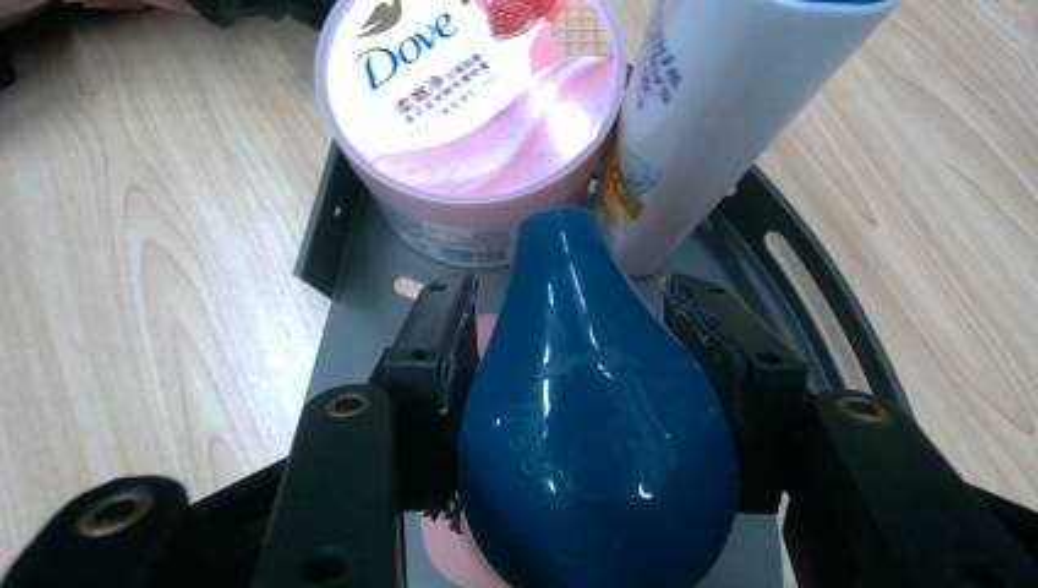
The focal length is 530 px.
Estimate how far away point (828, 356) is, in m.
0.204
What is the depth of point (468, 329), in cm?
9.6
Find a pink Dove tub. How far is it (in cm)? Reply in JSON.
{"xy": [473, 111], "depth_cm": 15.9}
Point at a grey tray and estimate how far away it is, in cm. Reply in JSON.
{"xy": [334, 331], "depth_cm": 21.4}
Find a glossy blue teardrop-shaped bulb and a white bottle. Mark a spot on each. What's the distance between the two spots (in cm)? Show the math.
Glossy blue teardrop-shaped bulb: at (593, 429), depth ≈ 6.9 cm
White bottle: at (720, 111), depth ≈ 10.9 cm
Offset in the image plane ≈ 6.4 cm
Depth offset = 10.9 - 6.9 = 4.0 cm
Straight-line distance = sqrt(offset in the image plane^2 + depth offset^2) = sqrt(6.4^2 + 4.0^2) = 7.5 cm
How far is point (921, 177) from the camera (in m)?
0.234
